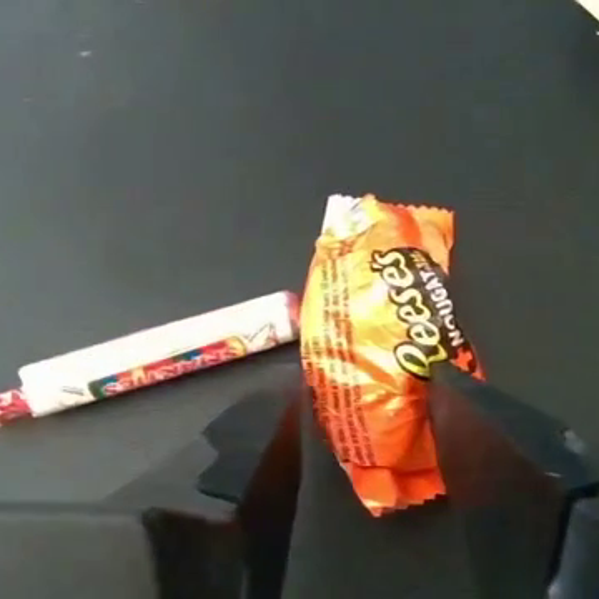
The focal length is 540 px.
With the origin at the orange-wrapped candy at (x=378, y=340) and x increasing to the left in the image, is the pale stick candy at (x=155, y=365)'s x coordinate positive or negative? positive
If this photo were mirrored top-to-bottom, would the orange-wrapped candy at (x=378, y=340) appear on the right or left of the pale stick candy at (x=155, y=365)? right
